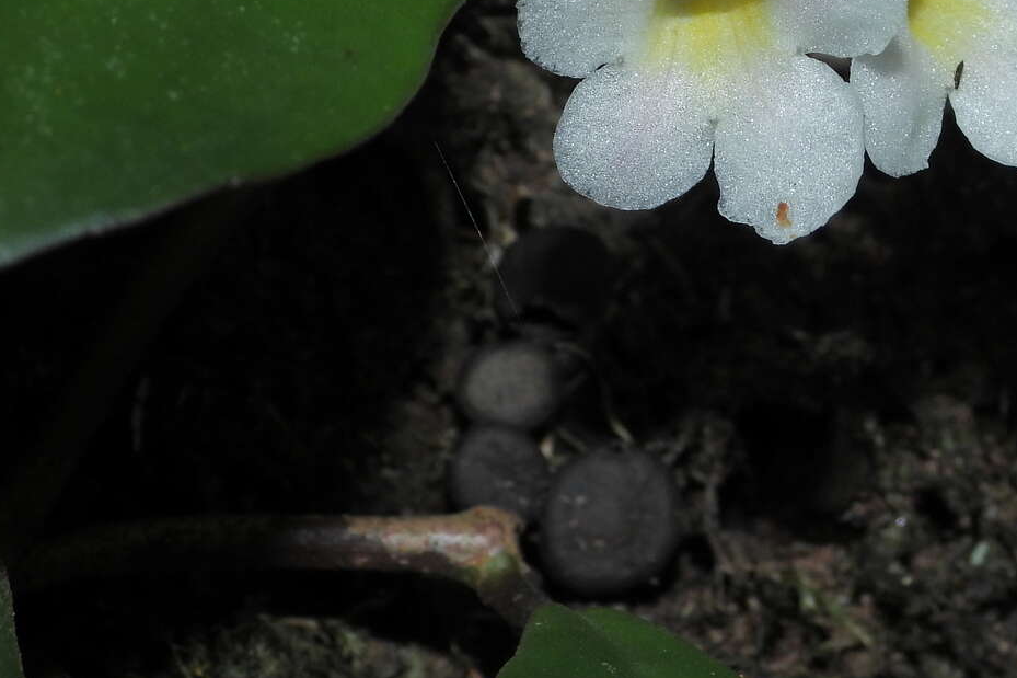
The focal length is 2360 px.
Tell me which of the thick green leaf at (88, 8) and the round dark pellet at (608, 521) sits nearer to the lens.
thick green leaf
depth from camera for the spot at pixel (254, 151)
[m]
0.078
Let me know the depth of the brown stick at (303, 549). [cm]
10.6
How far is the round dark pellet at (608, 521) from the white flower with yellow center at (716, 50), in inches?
1.1
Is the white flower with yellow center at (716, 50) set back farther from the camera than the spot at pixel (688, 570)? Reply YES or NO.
NO
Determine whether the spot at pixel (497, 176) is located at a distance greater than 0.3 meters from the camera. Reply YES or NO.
NO
